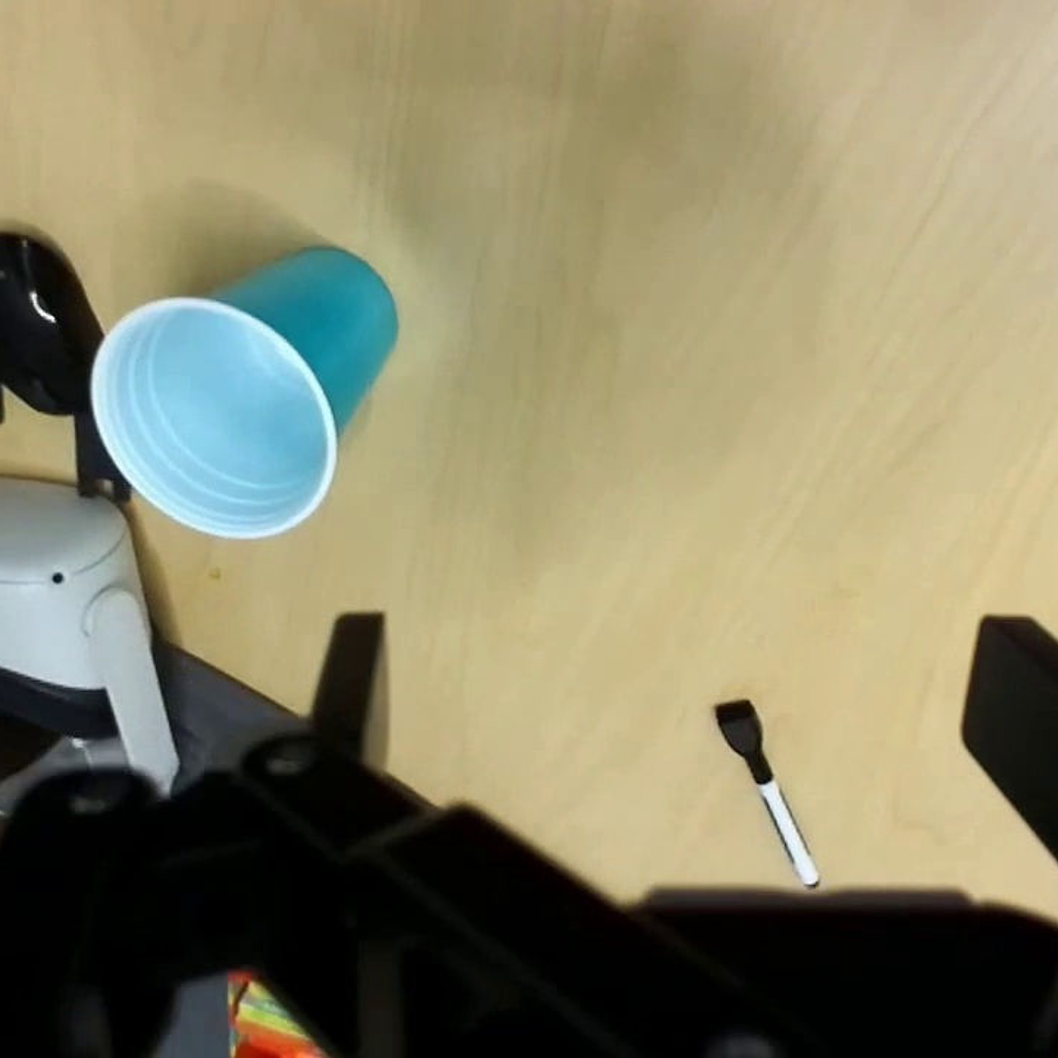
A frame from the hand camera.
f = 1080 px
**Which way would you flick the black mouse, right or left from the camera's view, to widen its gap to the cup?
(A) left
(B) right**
(A) left

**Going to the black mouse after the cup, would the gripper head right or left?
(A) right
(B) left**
(B) left

